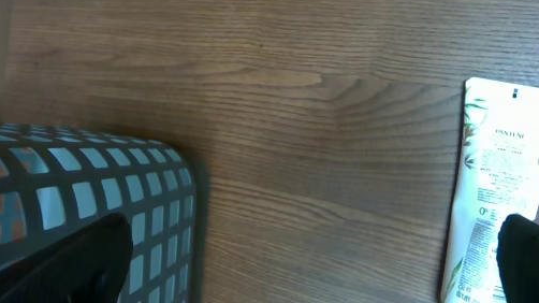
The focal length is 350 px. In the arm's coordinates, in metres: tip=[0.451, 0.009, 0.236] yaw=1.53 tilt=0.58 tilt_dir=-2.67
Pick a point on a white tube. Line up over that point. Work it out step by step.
White tube: pixel (514, 114)
Spot straight below the gripper: (386, 158)
Gap right in the picture ≈ 0.102 m
Gap up in the picture ≈ 0.040 m
Picture right, in the arm's axes = (cos(yaw), sin(yaw)) = (cos(1.53), sin(1.53)) = (0.041, 0.999)
Picture up, in the arm's axes = (-sin(yaw), cos(yaw)) = (-0.999, 0.041)
Move = gap right · picture right + gap up · picture up = 0.102 · (0.041, 0.999) + 0.040 · (-0.999, 0.041) = (-0.036, 0.104) m
Goal = tip + move = (0.451, 0.009) + (-0.036, 0.104) = (0.415, 0.113) m
Distance to move = √((-0.036)² + 0.104²) = 0.110 m
Already lined up (within 0.02 m)? 0.110 ≥ 0.02, so no
